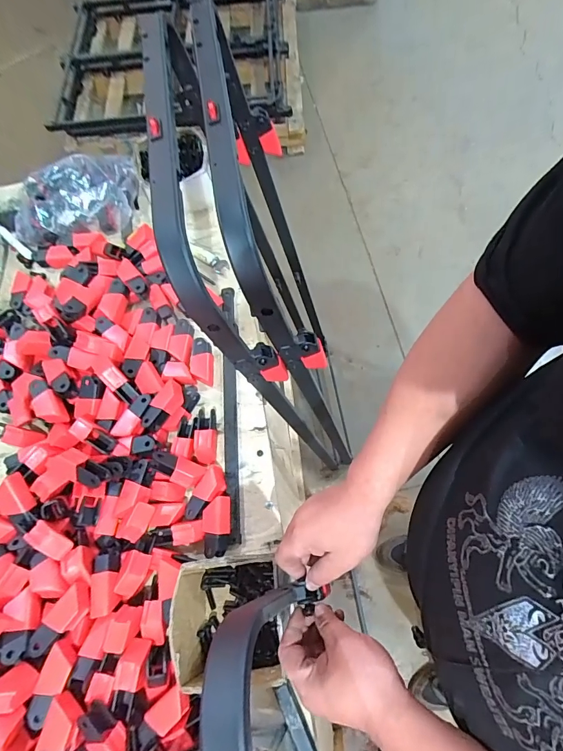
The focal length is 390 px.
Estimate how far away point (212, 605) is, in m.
0.472
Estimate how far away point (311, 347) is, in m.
0.567
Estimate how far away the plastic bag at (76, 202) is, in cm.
85.0
